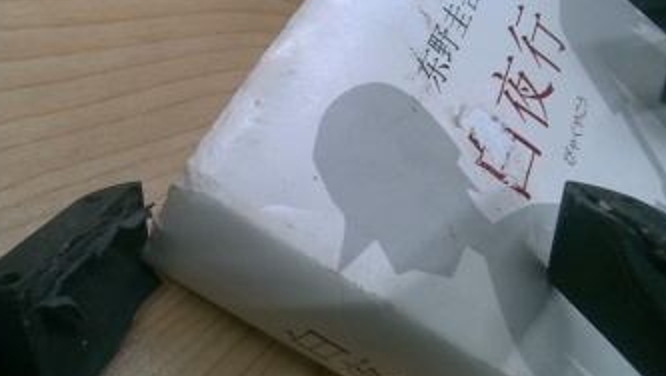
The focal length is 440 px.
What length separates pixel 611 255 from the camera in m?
0.078

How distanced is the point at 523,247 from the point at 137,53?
0.120m

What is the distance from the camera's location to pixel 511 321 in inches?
3.40

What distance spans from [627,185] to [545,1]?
0.190 ft

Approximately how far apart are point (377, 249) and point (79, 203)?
2.08 inches

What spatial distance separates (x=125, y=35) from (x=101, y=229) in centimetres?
8.8

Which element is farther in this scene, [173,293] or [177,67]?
[177,67]

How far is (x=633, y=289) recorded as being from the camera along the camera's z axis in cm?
7.4

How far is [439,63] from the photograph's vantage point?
0.099 meters

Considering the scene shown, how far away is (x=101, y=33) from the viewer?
0.126m

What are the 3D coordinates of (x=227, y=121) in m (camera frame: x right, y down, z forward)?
(-0.018, -0.011, 0.072)

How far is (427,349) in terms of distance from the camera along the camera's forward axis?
0.258 feet

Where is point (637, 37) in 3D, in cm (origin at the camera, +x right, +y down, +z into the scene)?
(10.4, -5.2, 15.3)

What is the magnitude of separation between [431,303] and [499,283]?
18 mm

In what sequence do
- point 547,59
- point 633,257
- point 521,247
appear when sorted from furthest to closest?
point 547,59 → point 521,247 → point 633,257

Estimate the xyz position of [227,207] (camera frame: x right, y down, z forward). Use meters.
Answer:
(-0.017, 0.003, 0.068)

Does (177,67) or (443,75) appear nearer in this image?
(443,75)

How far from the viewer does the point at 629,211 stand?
7.8 centimetres

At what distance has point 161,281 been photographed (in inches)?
3.85

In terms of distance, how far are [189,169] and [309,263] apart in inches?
0.96

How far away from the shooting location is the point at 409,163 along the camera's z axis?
0.282 ft

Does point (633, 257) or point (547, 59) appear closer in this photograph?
point (633, 257)

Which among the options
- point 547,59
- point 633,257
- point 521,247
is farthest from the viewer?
point 547,59
